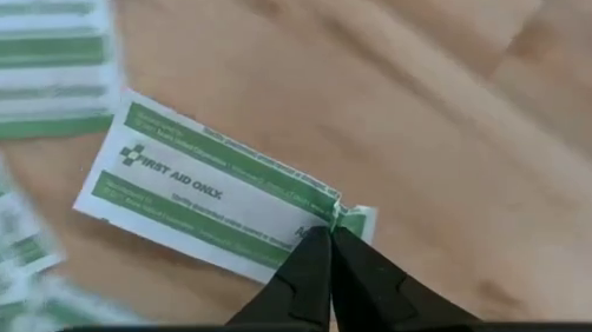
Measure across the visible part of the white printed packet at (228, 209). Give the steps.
Physical span ≈ 3.3 cm
Endpoints: (205, 259), (255, 151)
Span in the image = sqrt((255 - 205)^2 + (259 - 151)^2) = 119 px
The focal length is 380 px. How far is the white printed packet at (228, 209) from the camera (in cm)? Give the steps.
Depth = focal length * physical span / span in the image = 380 * 3.3 / 119 = 10.5 cm
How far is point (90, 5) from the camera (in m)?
0.088
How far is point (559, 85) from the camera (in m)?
0.100
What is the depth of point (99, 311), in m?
0.105
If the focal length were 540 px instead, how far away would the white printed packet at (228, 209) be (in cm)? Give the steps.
Depth = focal length * physical span / span in the image = 540 * 3.3 / 119 = 15.0 cm
